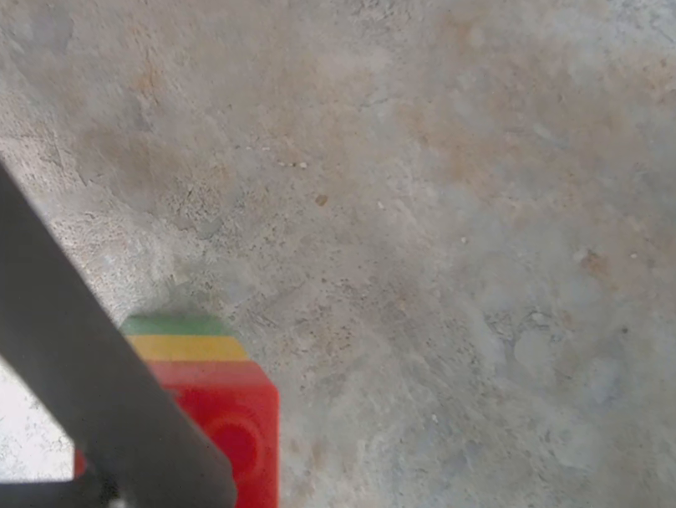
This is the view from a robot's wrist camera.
### Depth of the surface at (535,459) from the viewer in m?
That's 0.209 m.

### Which sits further from the lens, the surface at (73,35) or the surface at (437,76)?
My answer is the surface at (437,76).

### At what distance from the camera does the surface at (362,248) appear in m?
0.194 m or so.

### Report the depth value at the surface at (626,394). In m, please.
About 0.216 m.

### Tell me the distance between the surface at (362,248) and the surface at (73,35). In m, please.
0.117 m or so.

